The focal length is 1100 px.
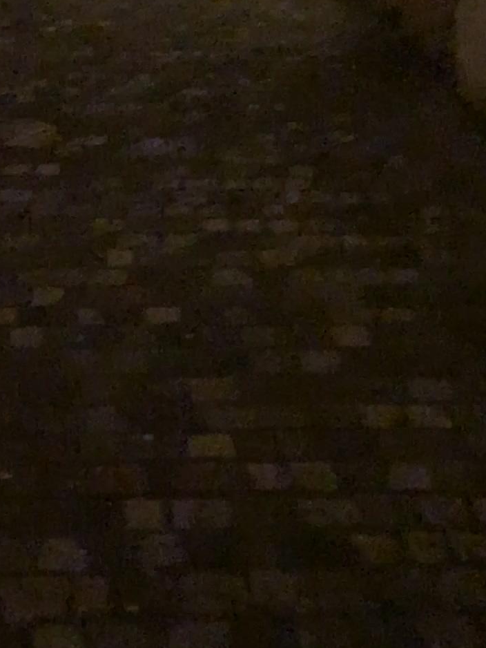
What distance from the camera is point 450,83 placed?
4.17 m

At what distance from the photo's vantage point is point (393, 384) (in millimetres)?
2329

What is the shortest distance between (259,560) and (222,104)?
2328mm

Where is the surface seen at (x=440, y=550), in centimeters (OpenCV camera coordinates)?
(33, 38, 189)

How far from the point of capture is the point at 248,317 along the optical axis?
2.55 metres

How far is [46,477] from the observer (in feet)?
6.53

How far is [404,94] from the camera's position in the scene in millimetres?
4087

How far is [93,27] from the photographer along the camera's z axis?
473 cm

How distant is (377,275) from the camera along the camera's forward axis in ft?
9.07

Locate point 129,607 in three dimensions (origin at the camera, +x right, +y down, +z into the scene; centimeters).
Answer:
(-18, 44, 172)

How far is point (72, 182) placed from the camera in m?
3.20

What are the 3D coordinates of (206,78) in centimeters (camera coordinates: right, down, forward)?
(-13, -91, 407)

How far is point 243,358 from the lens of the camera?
2386 mm
